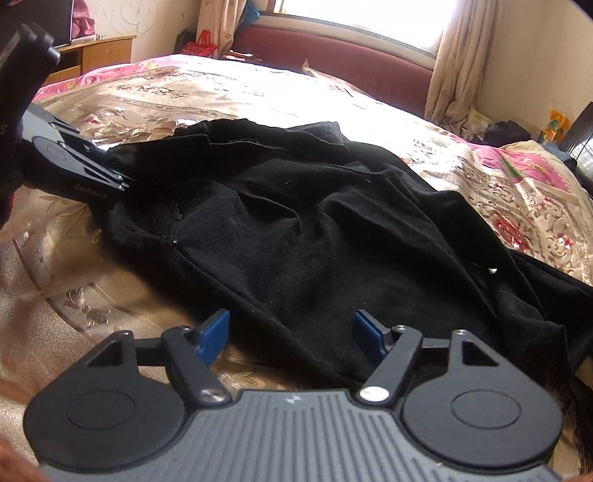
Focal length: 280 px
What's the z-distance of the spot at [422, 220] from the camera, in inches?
10.4 inches
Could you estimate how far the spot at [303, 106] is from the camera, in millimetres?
576 millimetres
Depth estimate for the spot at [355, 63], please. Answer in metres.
1.619 metres
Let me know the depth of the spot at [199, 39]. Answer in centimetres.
171.8 centimetres
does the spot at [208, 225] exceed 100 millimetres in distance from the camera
yes
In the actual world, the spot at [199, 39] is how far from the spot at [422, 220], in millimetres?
2439 millimetres
